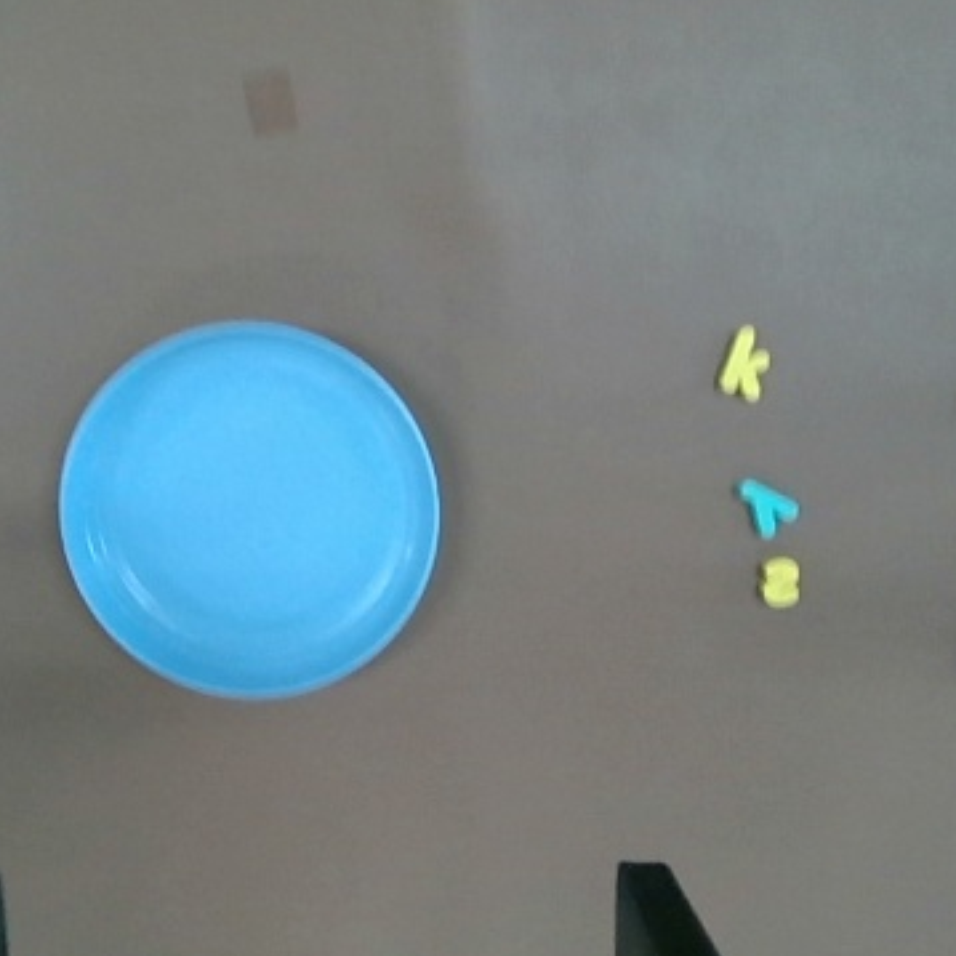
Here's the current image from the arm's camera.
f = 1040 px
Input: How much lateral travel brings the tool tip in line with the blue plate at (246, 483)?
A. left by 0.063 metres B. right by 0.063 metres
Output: A. left by 0.063 metres
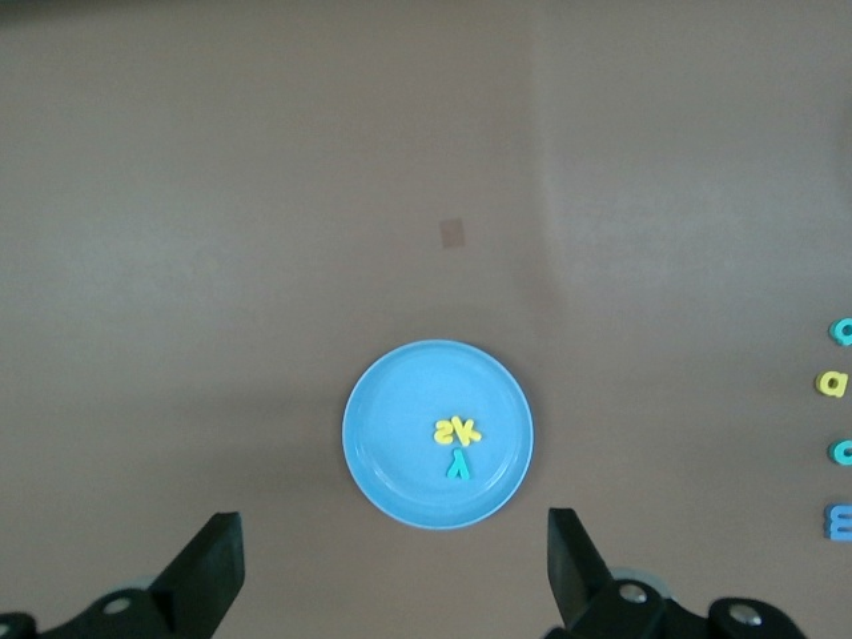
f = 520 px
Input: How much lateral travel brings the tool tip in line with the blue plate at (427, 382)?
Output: Right by 0.007 metres.
